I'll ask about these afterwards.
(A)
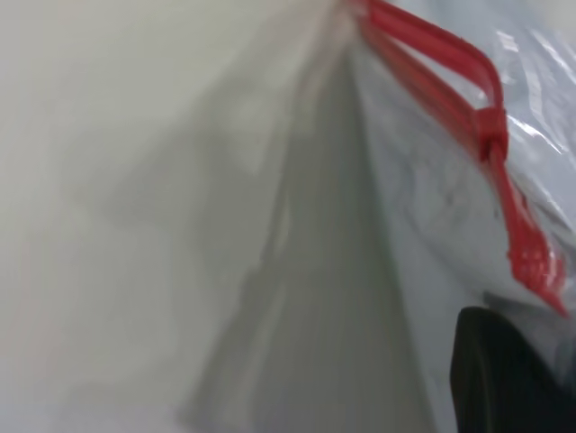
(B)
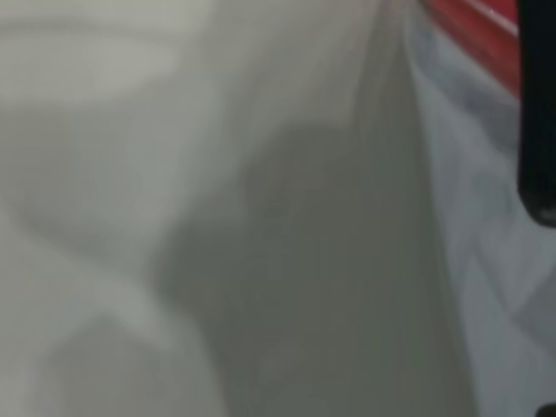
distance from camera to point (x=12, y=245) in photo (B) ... 225 millimetres
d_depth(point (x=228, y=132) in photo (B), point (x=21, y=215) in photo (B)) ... 36 millimetres
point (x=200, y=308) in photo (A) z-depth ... 187 millimetres
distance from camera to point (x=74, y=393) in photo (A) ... 162 millimetres
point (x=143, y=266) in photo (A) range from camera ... 183 millimetres
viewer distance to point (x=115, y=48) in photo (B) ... 278 millimetres
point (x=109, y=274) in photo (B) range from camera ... 227 millimetres
